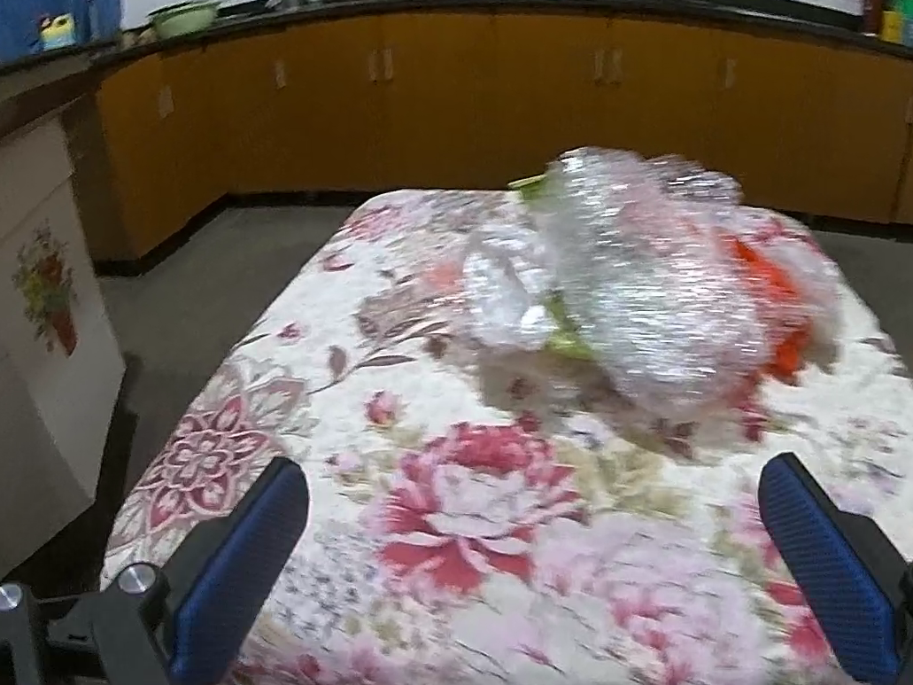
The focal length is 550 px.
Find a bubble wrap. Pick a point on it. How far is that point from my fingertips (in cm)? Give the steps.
Where the fingertips would meet: pixel (535, 454), depth ≈ 13.1 cm
Bubble wrap: pixel (661, 303), depth ≈ 32.5 cm
Forward = object depth - fingertip depth = 32.5 - 13.1 = 19.4 cm
Right of the fingertips ≈ 7.5 cm
Down from the fingertips ≈ -4.0 cm
Total distance = √(forward² + right² + down²) = √(19.4² + 7.5² + (-4.0)²) = 21.2 cm
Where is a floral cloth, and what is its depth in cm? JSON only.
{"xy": [522, 571], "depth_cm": 24.7}
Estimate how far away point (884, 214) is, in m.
1.787
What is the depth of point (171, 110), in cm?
151.2
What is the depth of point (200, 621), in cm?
6.3
